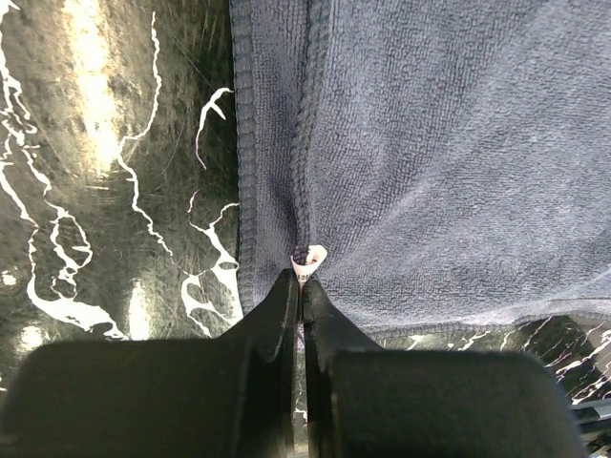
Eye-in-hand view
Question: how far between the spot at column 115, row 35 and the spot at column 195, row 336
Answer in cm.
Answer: 12.8 centimetres

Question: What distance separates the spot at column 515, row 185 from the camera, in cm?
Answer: 15.3 centimetres

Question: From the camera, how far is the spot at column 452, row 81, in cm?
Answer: 12.1 centimetres

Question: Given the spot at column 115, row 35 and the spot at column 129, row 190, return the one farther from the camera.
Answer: the spot at column 129, row 190

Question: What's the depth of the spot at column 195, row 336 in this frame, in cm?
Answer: 17.5 centimetres

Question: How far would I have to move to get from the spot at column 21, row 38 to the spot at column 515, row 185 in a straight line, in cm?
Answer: 17.1 centimetres

